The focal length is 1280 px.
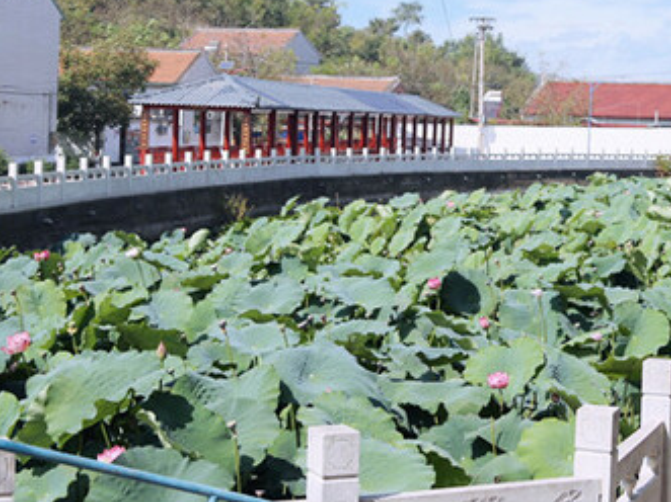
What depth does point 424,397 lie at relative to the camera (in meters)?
6.23

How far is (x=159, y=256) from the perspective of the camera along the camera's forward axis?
11.8 m

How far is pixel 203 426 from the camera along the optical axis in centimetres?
521

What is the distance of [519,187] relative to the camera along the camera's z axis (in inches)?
1789

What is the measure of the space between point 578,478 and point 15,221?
18.0 metres

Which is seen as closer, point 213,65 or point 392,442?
point 392,442

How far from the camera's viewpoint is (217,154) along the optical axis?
36.4 meters

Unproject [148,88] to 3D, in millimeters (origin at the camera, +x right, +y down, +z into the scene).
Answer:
(-6937, -6085, 47533)

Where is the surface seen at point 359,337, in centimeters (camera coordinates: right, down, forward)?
(14, 49, 737)

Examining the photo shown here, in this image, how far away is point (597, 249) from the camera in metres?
13.3

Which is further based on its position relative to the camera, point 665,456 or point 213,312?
point 213,312

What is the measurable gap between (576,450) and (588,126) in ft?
186

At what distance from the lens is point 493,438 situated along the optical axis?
19.3 feet

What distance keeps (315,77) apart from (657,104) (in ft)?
67.1

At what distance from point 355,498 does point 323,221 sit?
14056 mm

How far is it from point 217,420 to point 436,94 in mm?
74422

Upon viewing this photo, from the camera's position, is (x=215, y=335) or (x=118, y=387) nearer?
(x=118, y=387)

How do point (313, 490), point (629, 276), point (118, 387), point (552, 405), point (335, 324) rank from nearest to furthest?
1. point (313, 490)
2. point (118, 387)
3. point (552, 405)
4. point (335, 324)
5. point (629, 276)

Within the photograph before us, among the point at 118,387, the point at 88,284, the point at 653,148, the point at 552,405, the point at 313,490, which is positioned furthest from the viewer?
the point at 653,148

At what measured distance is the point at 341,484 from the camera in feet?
13.2

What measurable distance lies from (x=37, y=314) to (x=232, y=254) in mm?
4659

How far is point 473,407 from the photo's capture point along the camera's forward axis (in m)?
6.23

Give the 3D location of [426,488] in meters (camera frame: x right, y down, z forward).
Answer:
(0.35, 0.90, 4.87)
